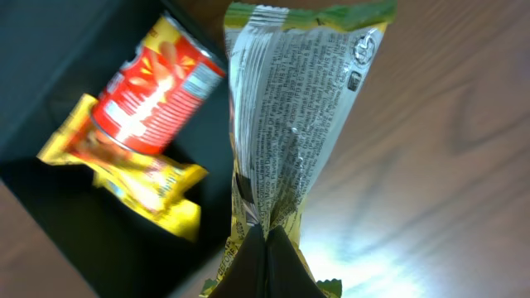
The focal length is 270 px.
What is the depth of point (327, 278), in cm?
25.5
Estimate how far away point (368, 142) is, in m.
0.24
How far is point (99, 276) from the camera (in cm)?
20.9
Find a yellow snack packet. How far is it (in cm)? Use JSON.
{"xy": [146, 179], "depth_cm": 22.3}
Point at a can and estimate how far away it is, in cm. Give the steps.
Position in the image: (161, 86)
Opposite edges: (116, 142), (196, 41)
Size in pixels = sqrt((196 - 116)**2 + (142 - 41)**2) = 129 px
Actual size ~ 9.7 cm
Distance = focal length * actual size / size in pixels = 270 * 9.7 / 129 = 20.3 cm
